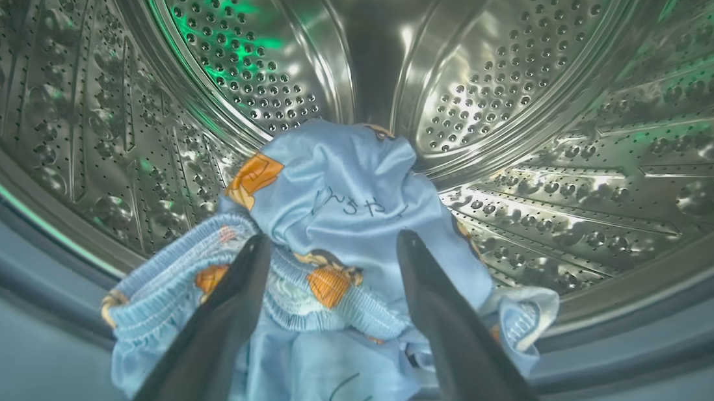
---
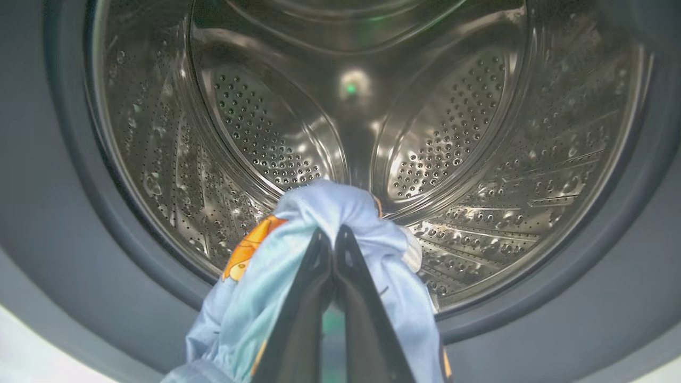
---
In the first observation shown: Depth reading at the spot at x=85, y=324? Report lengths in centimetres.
12.7 centimetres

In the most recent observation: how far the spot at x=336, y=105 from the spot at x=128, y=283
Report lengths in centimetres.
31.3 centimetres

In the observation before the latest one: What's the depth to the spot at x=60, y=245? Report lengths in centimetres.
13.1 centimetres

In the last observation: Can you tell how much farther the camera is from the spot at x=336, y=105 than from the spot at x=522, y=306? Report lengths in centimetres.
19.2 centimetres

